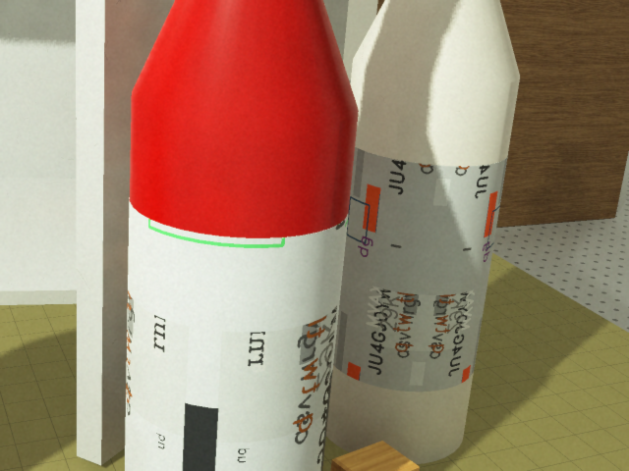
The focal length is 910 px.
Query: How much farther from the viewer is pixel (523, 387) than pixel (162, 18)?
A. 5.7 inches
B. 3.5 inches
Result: A. 5.7 inches
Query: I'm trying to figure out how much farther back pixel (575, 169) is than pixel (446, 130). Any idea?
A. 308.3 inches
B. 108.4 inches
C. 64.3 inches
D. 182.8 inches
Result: B. 108.4 inches
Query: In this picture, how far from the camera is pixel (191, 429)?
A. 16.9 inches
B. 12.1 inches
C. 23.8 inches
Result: B. 12.1 inches
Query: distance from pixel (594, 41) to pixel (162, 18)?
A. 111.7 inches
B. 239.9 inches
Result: A. 111.7 inches
